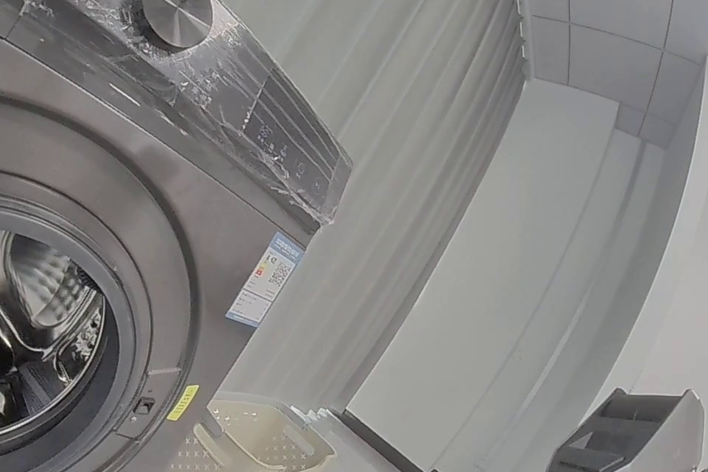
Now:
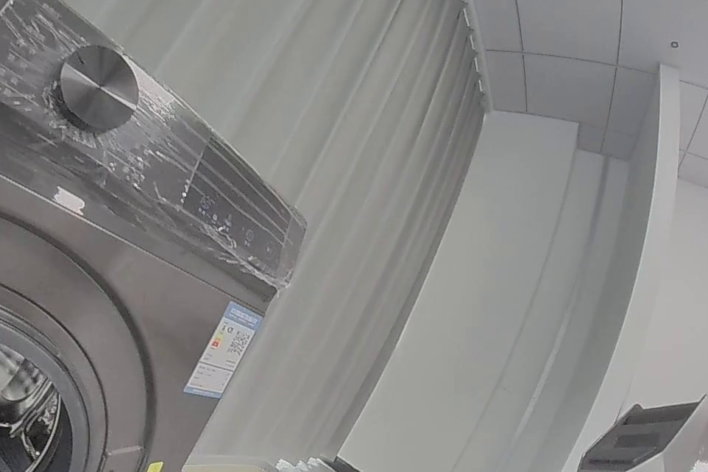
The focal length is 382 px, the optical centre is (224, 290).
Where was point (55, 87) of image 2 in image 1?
[135, 4]
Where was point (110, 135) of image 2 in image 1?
[182, 56]
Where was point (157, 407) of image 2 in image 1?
[199, 329]
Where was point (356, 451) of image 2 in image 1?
[364, 406]
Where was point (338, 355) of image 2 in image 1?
[357, 308]
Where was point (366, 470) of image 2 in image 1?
[373, 425]
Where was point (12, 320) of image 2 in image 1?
[73, 230]
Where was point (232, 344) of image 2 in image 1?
[274, 275]
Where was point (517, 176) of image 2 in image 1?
[552, 148]
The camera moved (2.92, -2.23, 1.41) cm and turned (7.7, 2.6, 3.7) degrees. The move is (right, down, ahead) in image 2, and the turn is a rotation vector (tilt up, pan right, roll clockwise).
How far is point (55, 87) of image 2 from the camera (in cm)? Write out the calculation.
Match in image 1: (135, 4)
Lens distortion: too large to triangulate
Depth by eye ≈ 21.7 cm
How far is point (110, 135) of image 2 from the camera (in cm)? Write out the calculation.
Match in image 1: (182, 56)
Lens distortion: too large to triangulate
Depth by eye ≈ 25.3 cm
